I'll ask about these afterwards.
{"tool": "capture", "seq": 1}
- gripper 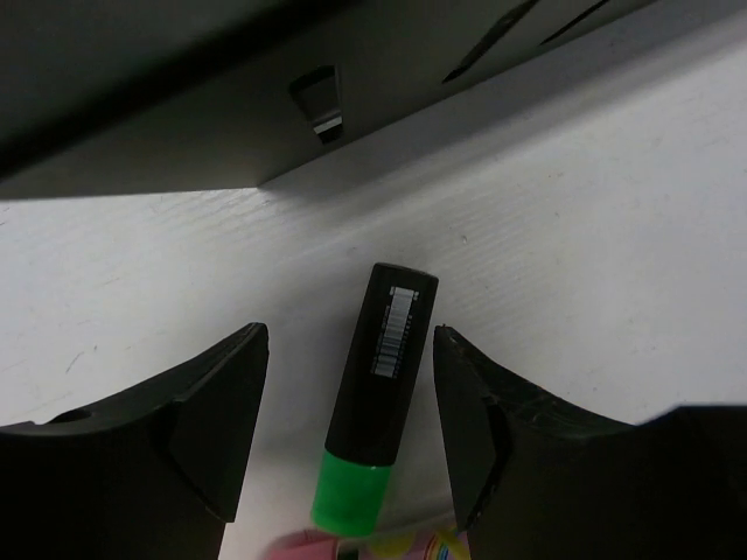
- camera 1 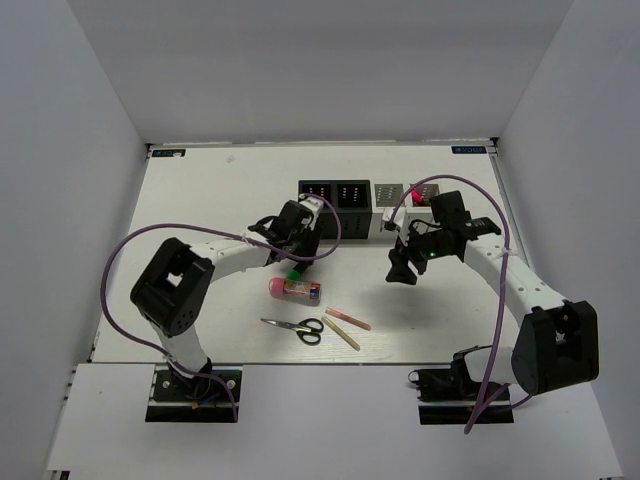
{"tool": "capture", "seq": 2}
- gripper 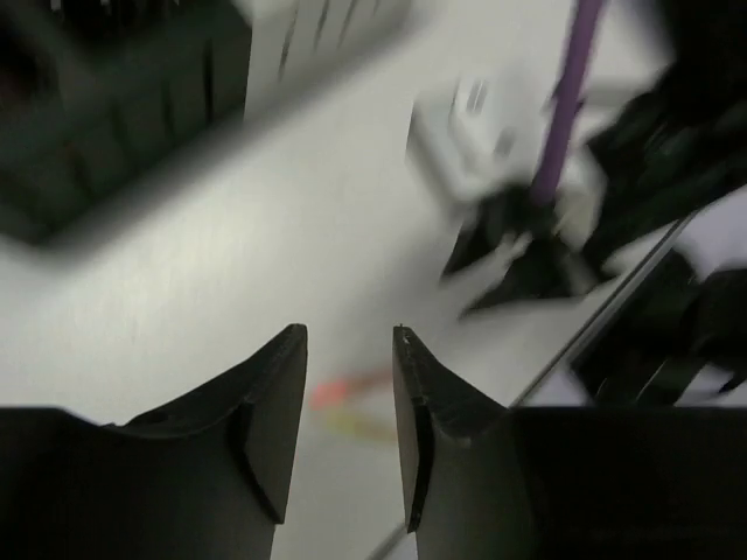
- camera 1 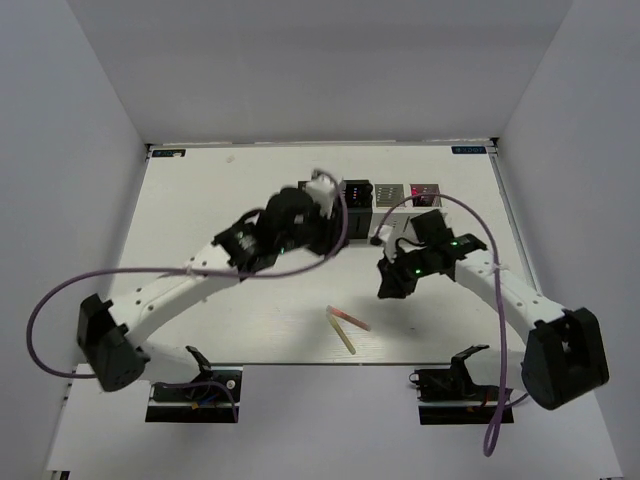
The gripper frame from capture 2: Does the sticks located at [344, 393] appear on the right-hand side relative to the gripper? no
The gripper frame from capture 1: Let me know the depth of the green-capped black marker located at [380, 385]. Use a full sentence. The distance between the lens and the green-capped black marker located at [380, 385] is 16.5 centimetres.
